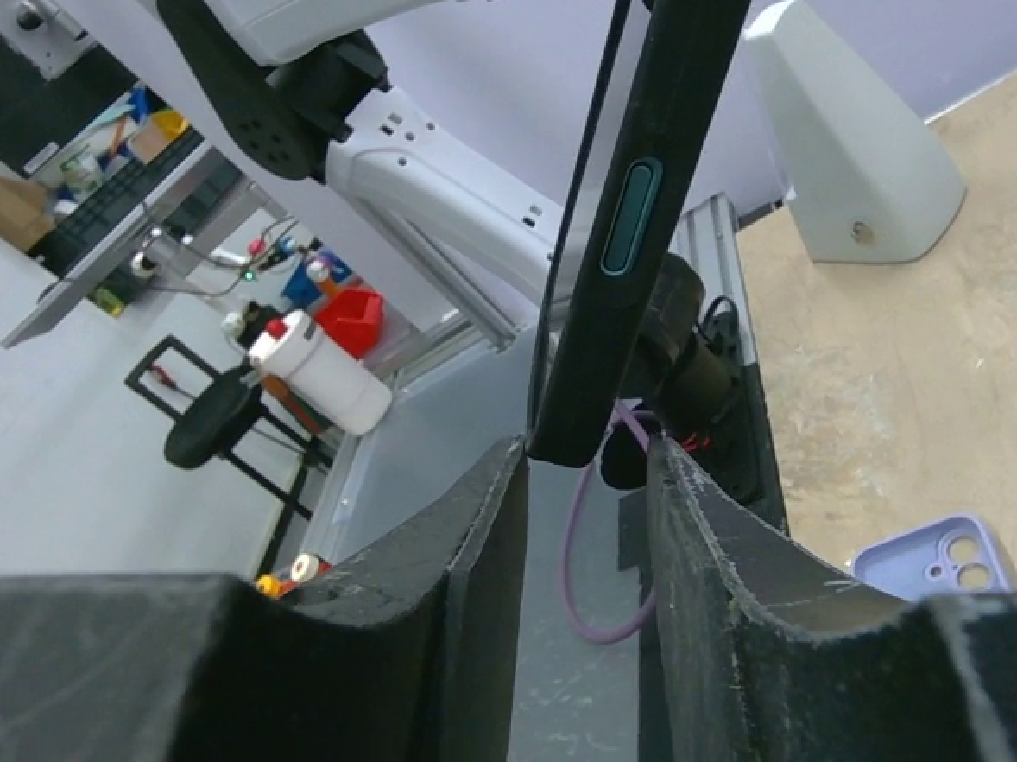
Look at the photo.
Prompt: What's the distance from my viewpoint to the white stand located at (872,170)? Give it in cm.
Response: 52.6 centimetres.

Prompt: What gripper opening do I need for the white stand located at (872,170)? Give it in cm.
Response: 9.8 centimetres.

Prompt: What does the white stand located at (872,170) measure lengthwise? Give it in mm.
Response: 170 millimetres.

